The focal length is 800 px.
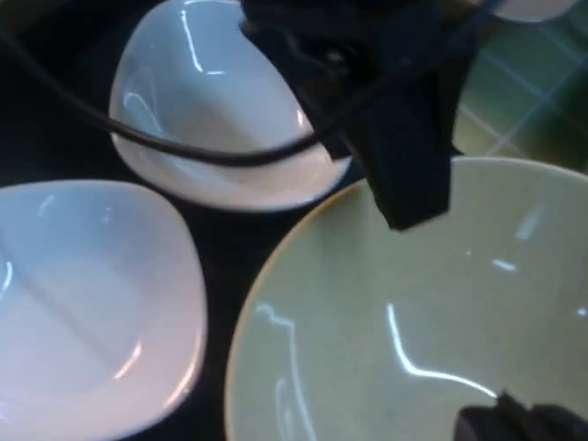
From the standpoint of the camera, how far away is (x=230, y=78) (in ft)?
1.468

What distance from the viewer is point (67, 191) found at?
0.379 meters

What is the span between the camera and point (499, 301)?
375mm

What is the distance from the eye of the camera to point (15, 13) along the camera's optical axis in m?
0.421

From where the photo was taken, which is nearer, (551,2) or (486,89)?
(551,2)

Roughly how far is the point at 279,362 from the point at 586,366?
0.142 metres

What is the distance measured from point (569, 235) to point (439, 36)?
0.148m

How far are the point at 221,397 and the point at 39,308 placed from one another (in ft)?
0.319

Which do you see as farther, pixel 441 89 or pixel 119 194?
pixel 119 194

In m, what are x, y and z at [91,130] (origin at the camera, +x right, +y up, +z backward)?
(-0.109, 0.049, -0.427)

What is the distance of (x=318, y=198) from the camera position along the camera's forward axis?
0.425 meters

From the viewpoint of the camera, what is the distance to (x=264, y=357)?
322 millimetres

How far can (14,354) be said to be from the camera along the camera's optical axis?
1.189 ft

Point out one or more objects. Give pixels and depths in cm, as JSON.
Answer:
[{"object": "green bowl", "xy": [476, 304], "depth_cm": 37.6}]

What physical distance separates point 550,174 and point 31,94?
0.886 feet

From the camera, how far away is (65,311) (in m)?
0.376

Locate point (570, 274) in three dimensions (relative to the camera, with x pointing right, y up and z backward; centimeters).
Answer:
(12.0, -2.4, -36.2)

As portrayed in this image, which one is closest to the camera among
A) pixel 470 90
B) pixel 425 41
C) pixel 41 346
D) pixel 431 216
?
pixel 425 41
